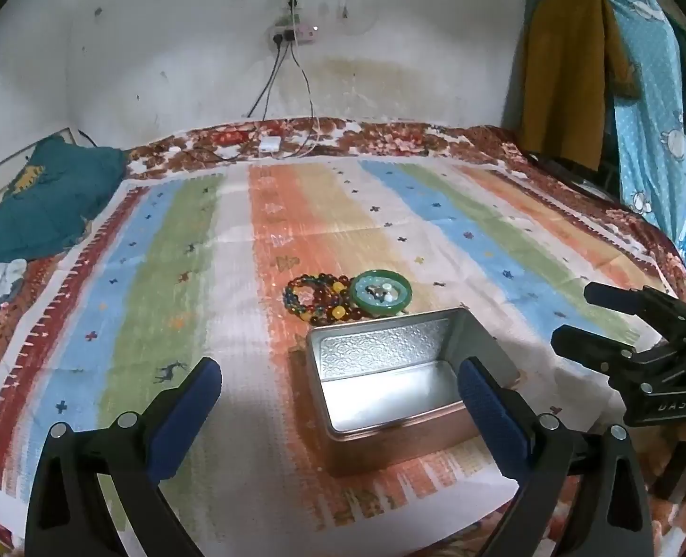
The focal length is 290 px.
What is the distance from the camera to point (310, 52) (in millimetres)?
849

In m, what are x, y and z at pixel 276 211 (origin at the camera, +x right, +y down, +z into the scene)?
(-0.123, -0.124, 0.519)

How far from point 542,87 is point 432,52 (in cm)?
53.9

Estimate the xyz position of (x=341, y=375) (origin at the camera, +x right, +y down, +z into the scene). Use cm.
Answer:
(-0.1, 8.4, 24.3)

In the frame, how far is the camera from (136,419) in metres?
0.06

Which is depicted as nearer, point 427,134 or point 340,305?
point 340,305

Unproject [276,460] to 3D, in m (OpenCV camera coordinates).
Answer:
(-0.049, 0.135, 0.181)

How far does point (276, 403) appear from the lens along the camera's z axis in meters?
0.22

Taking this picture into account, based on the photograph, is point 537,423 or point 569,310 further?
point 569,310

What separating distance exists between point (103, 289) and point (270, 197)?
0.37 metres

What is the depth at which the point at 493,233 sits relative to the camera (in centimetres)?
51.1

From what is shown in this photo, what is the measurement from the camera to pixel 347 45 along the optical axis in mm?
860

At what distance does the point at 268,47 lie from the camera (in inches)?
31.44

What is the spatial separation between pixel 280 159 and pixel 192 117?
1.585 feet

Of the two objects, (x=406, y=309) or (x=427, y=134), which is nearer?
(x=406, y=309)

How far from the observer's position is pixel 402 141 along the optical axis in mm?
988

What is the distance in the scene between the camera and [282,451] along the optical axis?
0.616 ft

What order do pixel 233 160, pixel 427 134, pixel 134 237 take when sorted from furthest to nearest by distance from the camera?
pixel 427 134
pixel 233 160
pixel 134 237

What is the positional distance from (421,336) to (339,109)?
1077 mm

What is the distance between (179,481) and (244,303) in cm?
21.2

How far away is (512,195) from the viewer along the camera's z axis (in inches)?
29.07

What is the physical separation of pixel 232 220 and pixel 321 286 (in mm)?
250

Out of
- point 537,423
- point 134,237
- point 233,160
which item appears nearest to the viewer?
point 537,423
